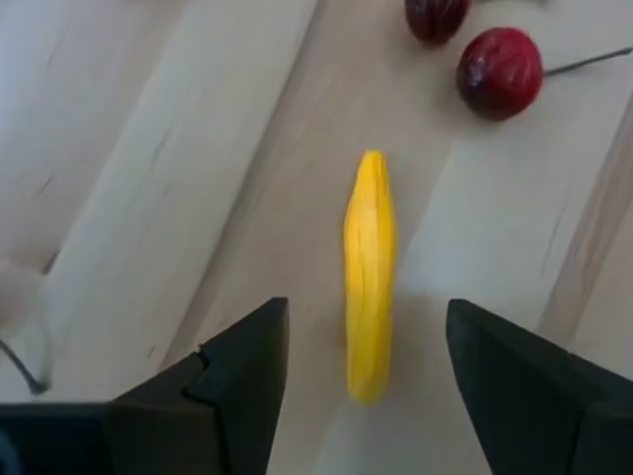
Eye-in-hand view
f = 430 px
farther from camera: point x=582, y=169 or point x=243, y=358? Point x=582, y=169
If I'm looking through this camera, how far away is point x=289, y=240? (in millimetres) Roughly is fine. Around 121 mm
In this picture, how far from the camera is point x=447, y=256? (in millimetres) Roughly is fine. Around 122 mm
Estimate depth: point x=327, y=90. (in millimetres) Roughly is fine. Around 125 mm
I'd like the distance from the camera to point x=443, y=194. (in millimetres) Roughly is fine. Around 123 mm
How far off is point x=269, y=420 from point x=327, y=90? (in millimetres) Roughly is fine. Around 90 mm
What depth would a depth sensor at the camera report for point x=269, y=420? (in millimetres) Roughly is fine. Around 85 mm
